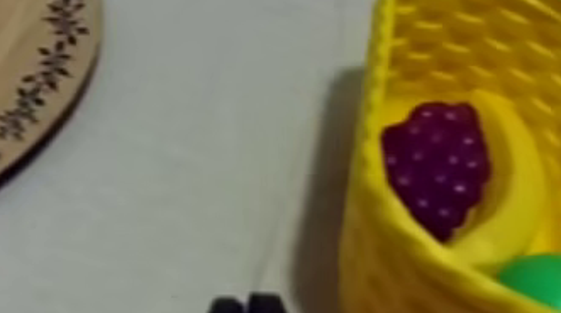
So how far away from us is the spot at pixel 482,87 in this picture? about 39.3 cm
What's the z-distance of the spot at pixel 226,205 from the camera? about 32.0 cm
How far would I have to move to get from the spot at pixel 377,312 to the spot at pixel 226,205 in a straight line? about 10.0 cm
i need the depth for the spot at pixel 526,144 about 36.8 cm
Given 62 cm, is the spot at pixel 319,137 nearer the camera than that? yes
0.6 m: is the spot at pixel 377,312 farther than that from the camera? no
